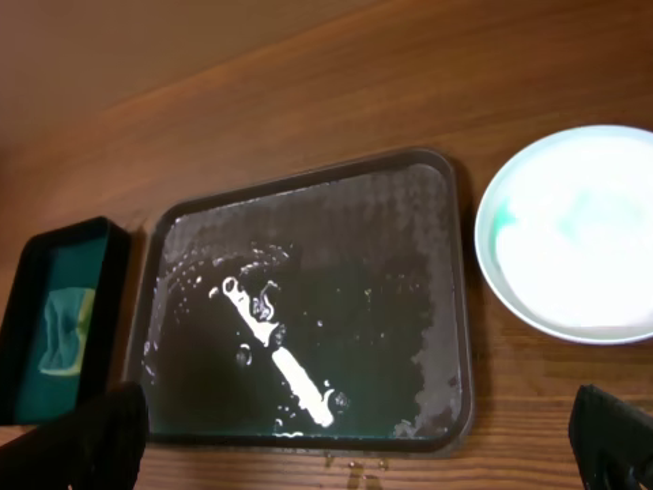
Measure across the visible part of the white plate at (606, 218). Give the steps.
Physical size ≈ 18.3 cm
Opposite edges: (605, 125), (605, 343)
Size in pixels = 343 − 125 = 218 px
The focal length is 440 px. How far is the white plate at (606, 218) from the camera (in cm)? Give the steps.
Distance from the camera = focal length × physical size / size in pixels = 440 × 18.3 / 218 = 36.9 cm
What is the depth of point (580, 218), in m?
0.384
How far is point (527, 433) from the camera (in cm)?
34.6
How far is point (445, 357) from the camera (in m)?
0.390
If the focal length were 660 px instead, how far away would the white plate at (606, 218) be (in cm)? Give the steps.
Distance from the camera = focal length × physical size / size in pixels = 660 × 18.3 / 218 = 55.4 cm
